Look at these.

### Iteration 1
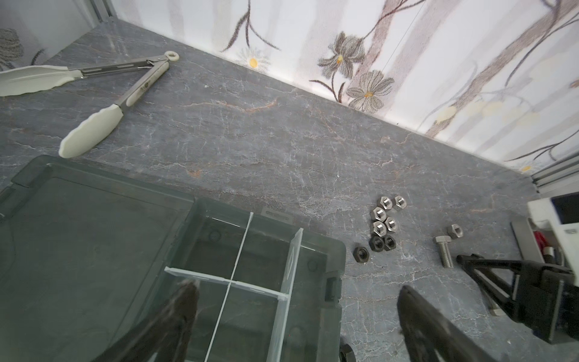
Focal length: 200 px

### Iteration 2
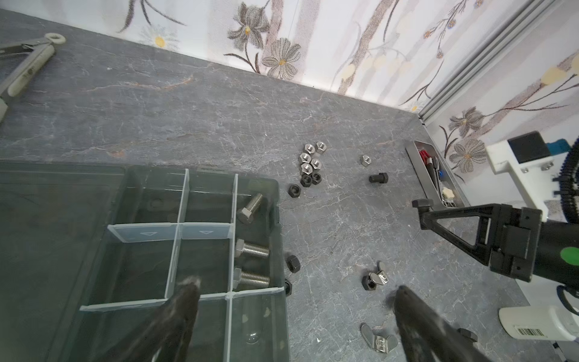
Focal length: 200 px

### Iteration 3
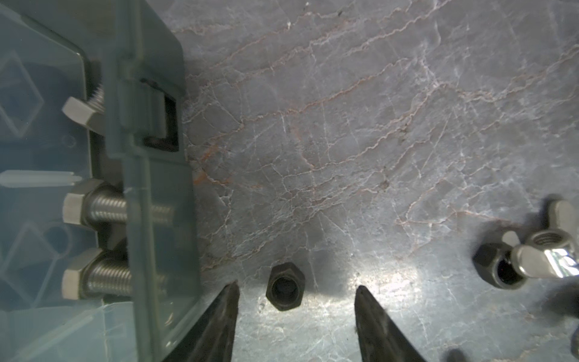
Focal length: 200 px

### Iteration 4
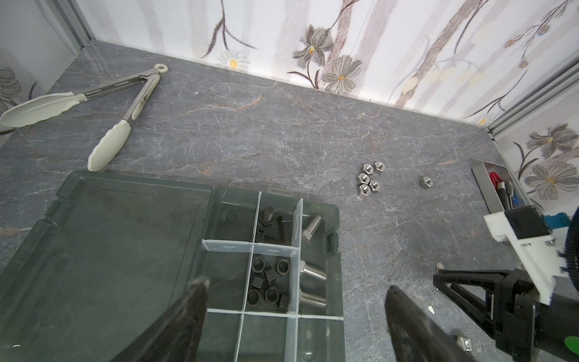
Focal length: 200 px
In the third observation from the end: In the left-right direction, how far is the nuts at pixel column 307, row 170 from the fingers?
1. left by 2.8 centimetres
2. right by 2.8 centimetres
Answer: 2. right by 2.8 centimetres
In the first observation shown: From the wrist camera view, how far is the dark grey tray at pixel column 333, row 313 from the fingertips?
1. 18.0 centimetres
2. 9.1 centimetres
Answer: 1. 18.0 centimetres
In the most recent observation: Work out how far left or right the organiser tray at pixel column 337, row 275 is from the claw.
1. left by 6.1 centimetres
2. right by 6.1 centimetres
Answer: 2. right by 6.1 centimetres
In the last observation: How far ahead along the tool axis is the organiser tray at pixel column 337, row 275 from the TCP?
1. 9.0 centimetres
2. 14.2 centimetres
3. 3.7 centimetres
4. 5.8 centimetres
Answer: 2. 14.2 centimetres
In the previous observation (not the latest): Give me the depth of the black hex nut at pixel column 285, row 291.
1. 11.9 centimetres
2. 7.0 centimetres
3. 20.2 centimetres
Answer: 1. 11.9 centimetres
